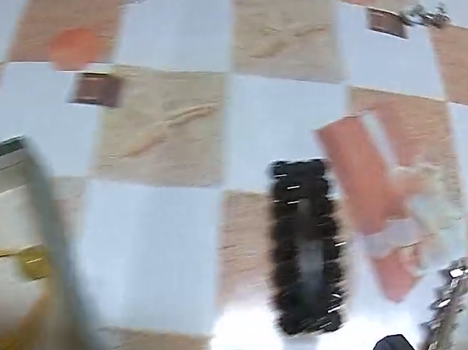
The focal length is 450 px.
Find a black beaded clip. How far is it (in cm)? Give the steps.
Pixel: (305, 246)
Edge pixels: (270, 248), (344, 245)
Size in pixels = √((344 − 270)² + (248 − 245)²) = 74 px
Physical size ≈ 3.4 cm
Distance = focal length × physical size ÷ size in pixels = 450 × 3.4 ÷ 74 = 20.7 cm
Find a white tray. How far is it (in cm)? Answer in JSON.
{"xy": [4, 177], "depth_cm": 18.1}
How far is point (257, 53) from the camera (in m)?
0.228
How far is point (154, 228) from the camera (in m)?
0.198
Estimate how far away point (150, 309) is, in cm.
18.6
